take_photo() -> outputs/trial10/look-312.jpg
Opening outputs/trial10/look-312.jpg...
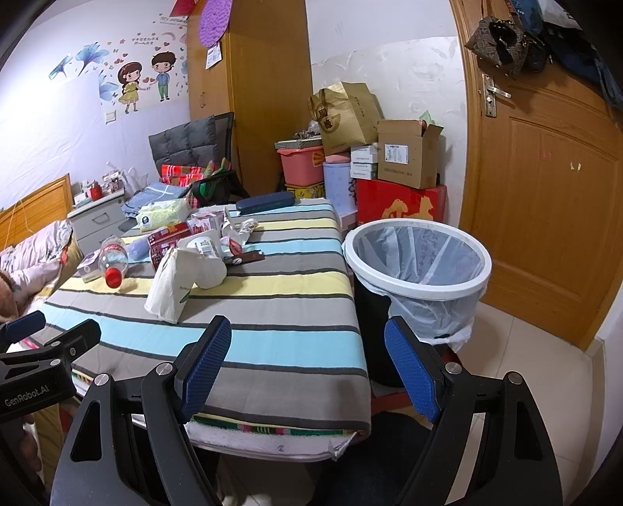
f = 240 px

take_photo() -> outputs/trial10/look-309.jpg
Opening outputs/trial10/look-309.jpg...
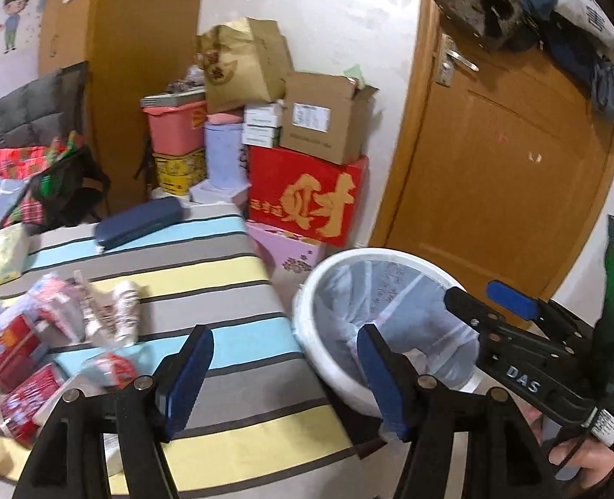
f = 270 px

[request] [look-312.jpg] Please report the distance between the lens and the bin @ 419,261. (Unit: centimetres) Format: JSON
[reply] {"answer_cm": 45}
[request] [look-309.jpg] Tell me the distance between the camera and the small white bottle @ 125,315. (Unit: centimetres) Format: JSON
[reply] {"answer_cm": 20}
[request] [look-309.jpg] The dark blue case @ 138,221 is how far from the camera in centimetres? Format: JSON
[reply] {"answer_cm": 33}
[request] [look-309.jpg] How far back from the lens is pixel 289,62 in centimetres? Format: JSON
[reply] {"answer_cm": 77}
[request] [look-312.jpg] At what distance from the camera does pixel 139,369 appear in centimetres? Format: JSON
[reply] {"answer_cm": 17}
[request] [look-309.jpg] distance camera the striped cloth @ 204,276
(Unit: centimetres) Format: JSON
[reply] {"answer_cm": 29}
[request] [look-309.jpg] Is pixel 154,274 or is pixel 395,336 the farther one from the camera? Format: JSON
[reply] {"answer": "pixel 395,336"}
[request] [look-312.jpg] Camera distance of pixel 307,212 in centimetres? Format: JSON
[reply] {"answer_cm": 53}
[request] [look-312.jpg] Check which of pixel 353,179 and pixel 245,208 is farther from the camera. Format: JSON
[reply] {"answer": "pixel 353,179"}
